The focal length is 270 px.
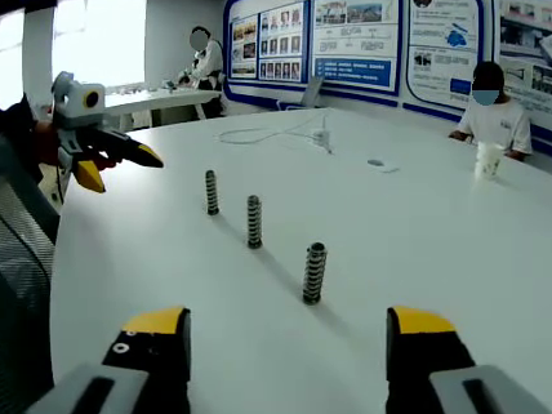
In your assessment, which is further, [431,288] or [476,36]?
[476,36]

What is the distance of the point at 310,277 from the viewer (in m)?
0.212

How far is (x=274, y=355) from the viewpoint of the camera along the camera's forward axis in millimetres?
178

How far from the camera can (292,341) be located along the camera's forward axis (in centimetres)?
19.0

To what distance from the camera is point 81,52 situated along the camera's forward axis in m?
3.054

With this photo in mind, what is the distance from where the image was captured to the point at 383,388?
0.145 m

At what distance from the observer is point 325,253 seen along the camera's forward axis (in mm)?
202

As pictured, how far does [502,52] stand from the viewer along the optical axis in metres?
1.201

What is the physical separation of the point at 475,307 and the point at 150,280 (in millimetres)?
316

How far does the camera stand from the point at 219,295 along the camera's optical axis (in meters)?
0.232

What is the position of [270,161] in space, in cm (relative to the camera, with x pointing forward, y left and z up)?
(55.4, 1.2, 9.3)

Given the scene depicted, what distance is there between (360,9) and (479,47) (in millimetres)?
1260

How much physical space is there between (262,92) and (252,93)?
0.300 meters

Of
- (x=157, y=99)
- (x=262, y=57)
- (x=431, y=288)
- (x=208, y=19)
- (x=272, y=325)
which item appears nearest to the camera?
(x=272, y=325)

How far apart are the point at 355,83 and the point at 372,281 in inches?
105.63

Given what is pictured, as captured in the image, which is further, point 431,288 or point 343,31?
point 343,31

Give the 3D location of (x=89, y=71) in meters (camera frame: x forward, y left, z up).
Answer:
(3.298, 3.154, 2.141)

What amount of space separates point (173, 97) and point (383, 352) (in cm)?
242.1

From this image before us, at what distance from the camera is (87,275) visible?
0.233 meters

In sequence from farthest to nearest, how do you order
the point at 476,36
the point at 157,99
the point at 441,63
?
the point at 157,99, the point at 441,63, the point at 476,36

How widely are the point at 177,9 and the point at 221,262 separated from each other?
519.8 centimetres

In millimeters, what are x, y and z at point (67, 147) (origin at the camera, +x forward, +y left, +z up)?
(268, 271, 68)

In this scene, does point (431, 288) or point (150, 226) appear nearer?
point (431, 288)
